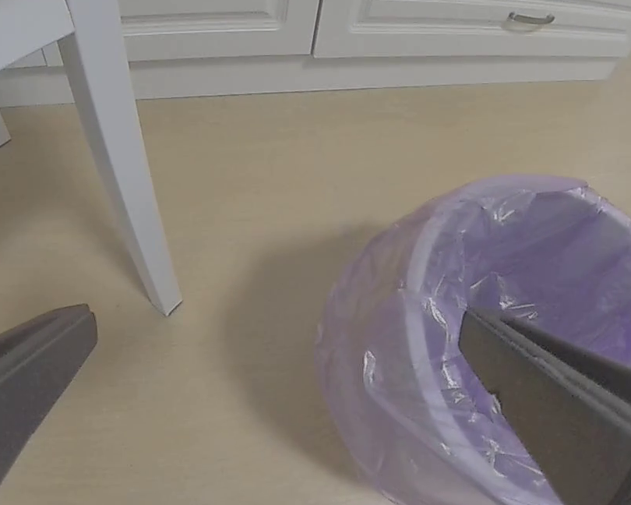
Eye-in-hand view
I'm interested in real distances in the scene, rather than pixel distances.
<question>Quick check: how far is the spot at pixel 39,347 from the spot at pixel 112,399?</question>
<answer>About 36.5 cm</answer>
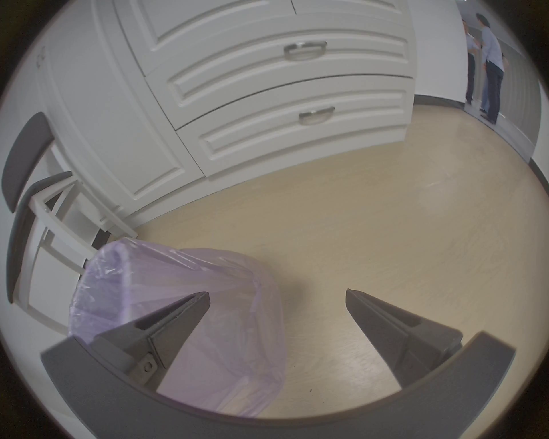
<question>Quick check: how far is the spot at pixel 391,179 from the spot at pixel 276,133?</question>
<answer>About 36.4 cm</answer>
